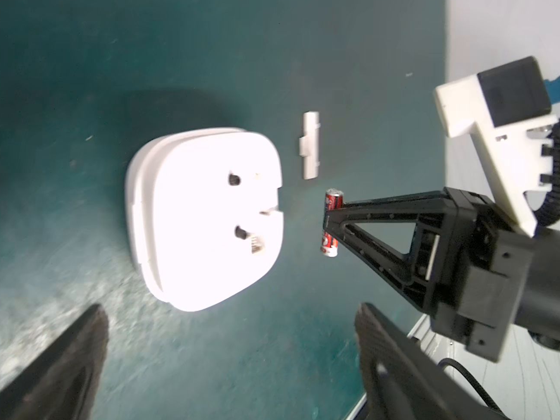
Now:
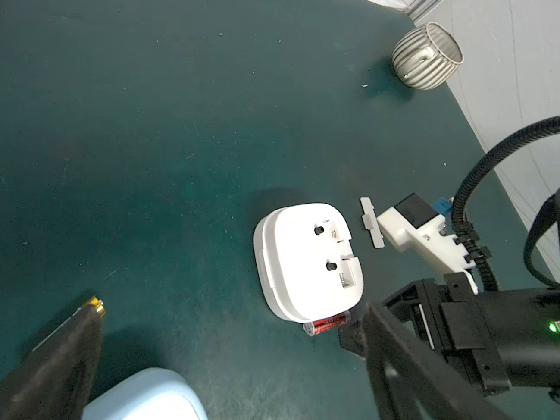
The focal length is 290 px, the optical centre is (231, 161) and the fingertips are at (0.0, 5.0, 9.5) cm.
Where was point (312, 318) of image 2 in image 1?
[193, 310]
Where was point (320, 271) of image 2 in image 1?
[226, 238]
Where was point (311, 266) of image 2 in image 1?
[213, 233]
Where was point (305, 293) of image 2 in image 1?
[189, 275]
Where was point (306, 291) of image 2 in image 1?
[192, 270]
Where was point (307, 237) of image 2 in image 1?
[216, 188]
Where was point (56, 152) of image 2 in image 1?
out of view
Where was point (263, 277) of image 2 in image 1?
[132, 243]
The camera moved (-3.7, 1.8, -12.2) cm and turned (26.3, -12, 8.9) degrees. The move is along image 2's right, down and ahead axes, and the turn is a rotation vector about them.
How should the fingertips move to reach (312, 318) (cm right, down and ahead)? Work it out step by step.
Match in image 1: (193, 310)
Lens distortion: small
With the camera's turn undone = (193, 310) rotated by (-26.3, 12, -8.9) degrees = (301, 555)
Shift in y = 555 - 318 = 237 px
Pixels from centre = 555 - 161 = 394 px
Depth = (focal length × move down - pixels from centre × move ahead) / shift = (290 × 1.8 - 394 × (-12.2)) / 237 = (522 - (-4806.8)) / 237 = 5328.8 / 237 = 22.5 cm
Right of the camera ≈ 6.3 cm
Down from the camera ≈ 11.4 cm
From the fingertips = (right, down, depth) - fingertips = (6.3, 11.4, 22.5) - (0.0, 5.0, 9.5) = (6.3, 6.4, 13.0) cm
Would the fingertips close on that exact spot? no
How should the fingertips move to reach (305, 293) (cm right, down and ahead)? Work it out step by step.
Match in image 1: (189, 275)
Lens distortion: small
With the camera's turn undone = (189, 275) rotated by (-26.3, 12, -8.9) degrees = (285, 482)
Shift in y = 482 - 293 = 189 px
Pixels from centre = 482 - 161 = 321 px
Depth = (focal length × move down - pixels from centre × move ahead) / shift = (290 × 1.8 - 321 × (-12.2)) / 189 = (522 - (-3916.2)) / 189 = 4438.2 / 189 = 23.5 cm
Right of the camera ≈ 6.0 cm
Down from the camera ≈ 10.1 cm
From the fingertips = (right, down, depth) - fingertips = (6.0, 10.1, 23.5) - (0.0, 5.0, 9.5) = (6.0, 5.1, 14.0) cm
Would the fingertips close on that exact spot? no
